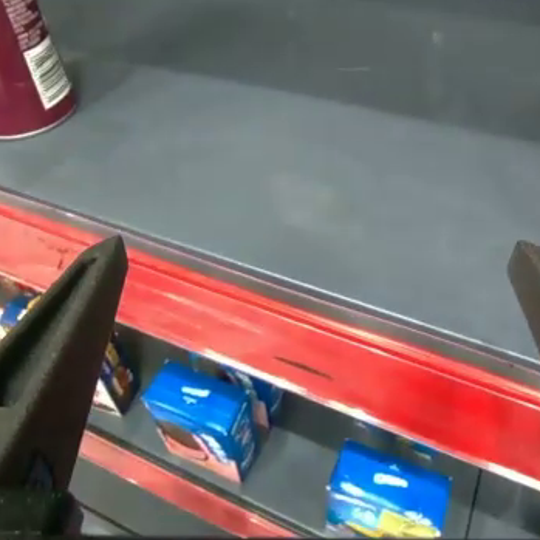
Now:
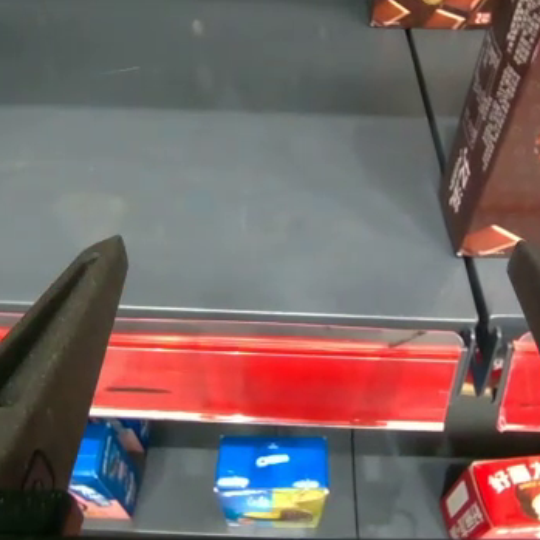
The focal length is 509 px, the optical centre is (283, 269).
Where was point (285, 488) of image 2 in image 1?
[396, 513]
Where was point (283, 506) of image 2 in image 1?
[388, 530]
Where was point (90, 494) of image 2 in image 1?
[215, 448]
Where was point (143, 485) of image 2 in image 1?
[260, 456]
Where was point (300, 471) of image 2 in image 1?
[416, 502]
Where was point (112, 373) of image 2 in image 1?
[281, 344]
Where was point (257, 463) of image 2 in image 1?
[375, 478]
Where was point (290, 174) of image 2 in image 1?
[502, 200]
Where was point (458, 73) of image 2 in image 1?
out of view
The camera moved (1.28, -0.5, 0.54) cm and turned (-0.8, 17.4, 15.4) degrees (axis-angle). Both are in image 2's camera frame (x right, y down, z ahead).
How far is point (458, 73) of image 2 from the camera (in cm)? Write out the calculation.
Match in image 1: out of view, so can't triangulate
Depth ≈ 31.7 cm
